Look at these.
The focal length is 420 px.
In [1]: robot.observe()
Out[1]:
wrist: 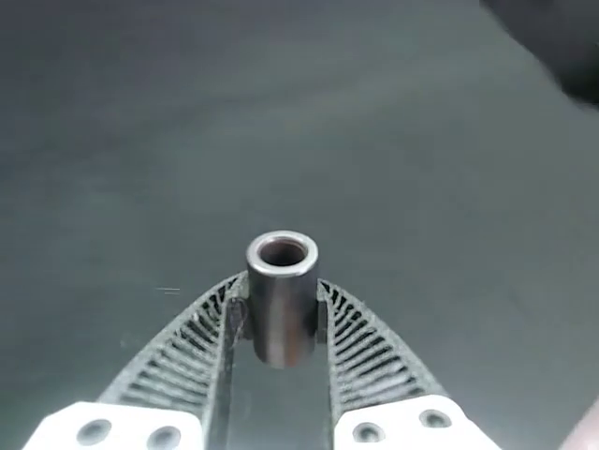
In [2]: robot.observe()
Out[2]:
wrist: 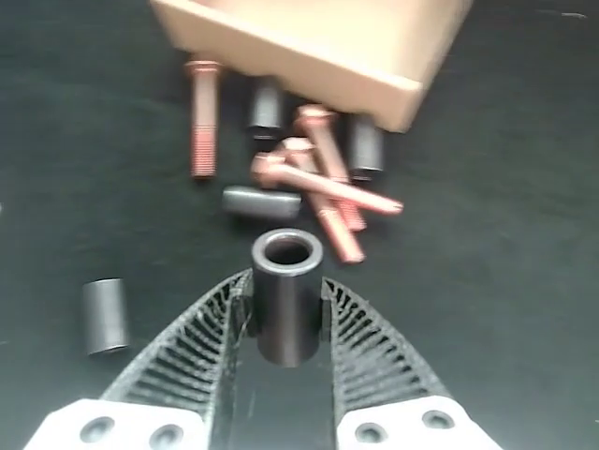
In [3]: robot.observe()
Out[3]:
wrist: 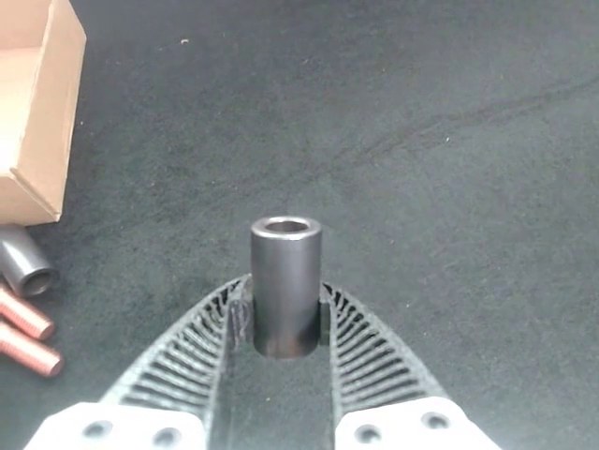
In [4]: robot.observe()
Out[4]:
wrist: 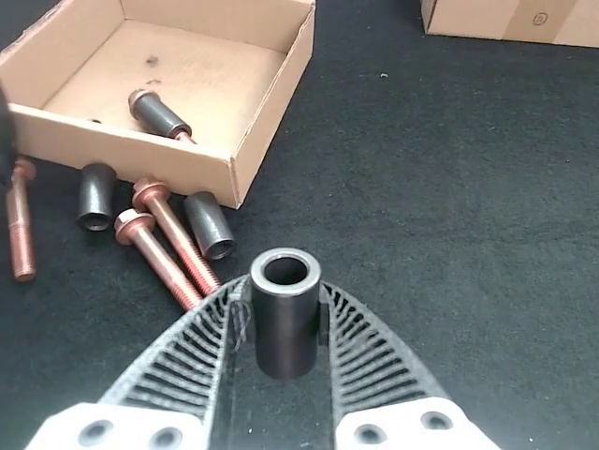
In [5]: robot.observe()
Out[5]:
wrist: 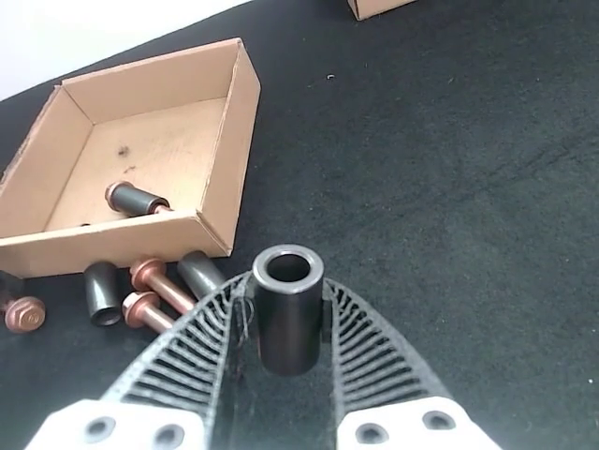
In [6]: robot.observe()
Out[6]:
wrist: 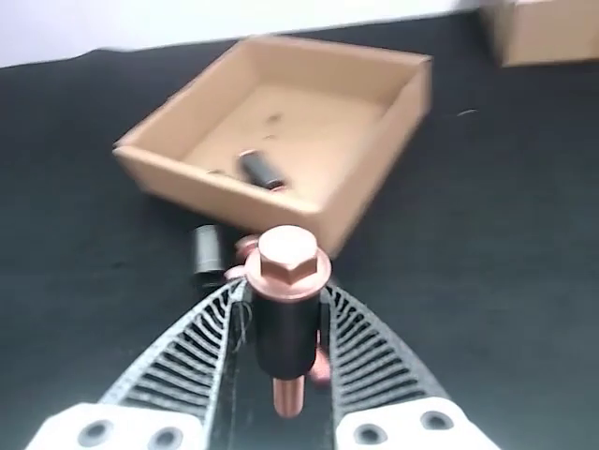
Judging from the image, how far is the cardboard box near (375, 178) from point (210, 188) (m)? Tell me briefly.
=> 0.103 metres
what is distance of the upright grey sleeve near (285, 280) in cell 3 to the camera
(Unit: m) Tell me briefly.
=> About 0.110 metres.
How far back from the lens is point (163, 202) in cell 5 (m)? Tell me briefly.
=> 0.257 metres from the camera.
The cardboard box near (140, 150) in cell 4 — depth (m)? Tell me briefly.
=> About 0.219 metres.
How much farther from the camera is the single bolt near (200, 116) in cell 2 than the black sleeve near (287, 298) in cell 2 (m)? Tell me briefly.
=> Just about 0.133 metres.
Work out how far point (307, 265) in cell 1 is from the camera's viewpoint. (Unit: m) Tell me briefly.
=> 0.114 metres.
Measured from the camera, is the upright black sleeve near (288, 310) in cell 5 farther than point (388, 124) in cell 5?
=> Nope.
